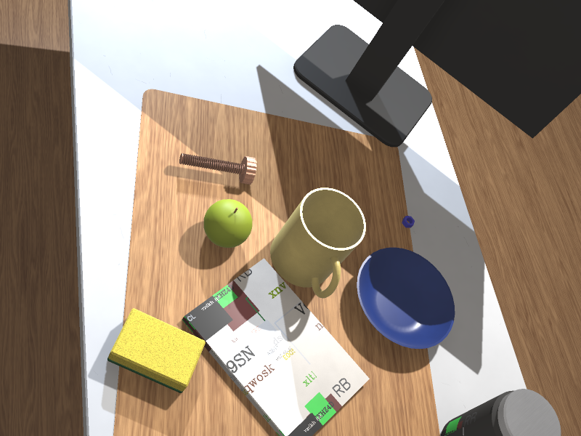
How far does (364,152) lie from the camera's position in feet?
3.726

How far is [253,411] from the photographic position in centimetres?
85.4

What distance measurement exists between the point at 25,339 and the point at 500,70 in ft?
3.433

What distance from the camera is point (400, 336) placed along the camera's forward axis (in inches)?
38.33

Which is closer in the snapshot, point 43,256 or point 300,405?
point 300,405

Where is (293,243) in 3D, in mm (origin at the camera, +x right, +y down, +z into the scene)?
(4, 32, 910)

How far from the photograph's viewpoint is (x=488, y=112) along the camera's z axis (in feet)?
7.813

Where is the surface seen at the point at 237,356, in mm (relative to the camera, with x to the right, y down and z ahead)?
(-64, 168, 870)

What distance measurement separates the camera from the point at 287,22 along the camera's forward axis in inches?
48.26

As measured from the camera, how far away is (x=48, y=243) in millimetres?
1582

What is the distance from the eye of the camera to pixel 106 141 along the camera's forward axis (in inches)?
38.20

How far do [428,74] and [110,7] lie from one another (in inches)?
57.96

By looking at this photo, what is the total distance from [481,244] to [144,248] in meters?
1.368

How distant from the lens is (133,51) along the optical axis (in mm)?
1068

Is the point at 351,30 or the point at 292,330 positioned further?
the point at 351,30

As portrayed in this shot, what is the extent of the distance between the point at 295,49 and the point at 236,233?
0.424 m

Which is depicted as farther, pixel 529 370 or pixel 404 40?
pixel 529 370
